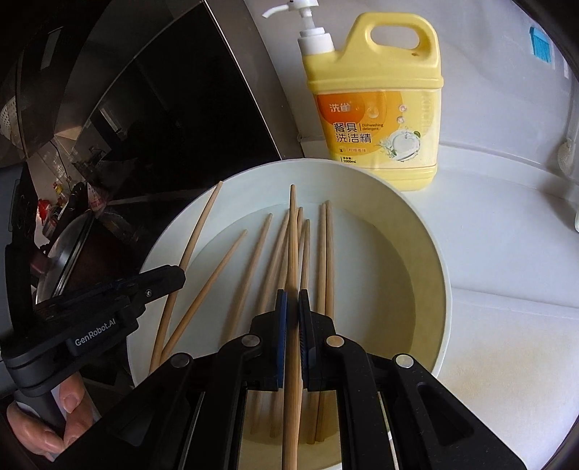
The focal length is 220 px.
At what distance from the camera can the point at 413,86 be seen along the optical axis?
0.138 meters

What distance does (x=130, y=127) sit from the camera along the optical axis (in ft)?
0.958

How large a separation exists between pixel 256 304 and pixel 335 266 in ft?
0.274

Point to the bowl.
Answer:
(434,260)

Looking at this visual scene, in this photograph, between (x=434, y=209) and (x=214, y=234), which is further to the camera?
(x=214, y=234)

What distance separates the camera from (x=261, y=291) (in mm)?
215

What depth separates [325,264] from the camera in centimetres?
20.7

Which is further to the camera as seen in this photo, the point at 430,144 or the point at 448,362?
the point at 430,144

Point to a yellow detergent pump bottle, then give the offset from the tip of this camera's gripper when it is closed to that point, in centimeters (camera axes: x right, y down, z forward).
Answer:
(376, 109), offset (8.0, -16.7, 4.1)

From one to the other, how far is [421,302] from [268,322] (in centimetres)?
12.4

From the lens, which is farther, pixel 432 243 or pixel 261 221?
pixel 261 221

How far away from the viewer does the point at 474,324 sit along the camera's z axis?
139 mm

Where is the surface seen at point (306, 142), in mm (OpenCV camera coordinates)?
(24, -165, 325)

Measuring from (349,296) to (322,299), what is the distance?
0.024m

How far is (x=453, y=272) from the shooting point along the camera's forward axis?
180 mm

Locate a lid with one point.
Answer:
[69, 253]

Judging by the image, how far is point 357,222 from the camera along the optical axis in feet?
0.731

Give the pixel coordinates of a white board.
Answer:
[507, 362]

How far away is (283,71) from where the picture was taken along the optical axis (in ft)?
0.772

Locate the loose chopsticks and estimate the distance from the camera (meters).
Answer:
(322,253), 0.214 meters

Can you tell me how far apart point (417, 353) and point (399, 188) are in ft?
0.653

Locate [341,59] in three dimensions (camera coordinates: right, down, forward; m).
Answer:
(0.045, -0.167, 0.142)
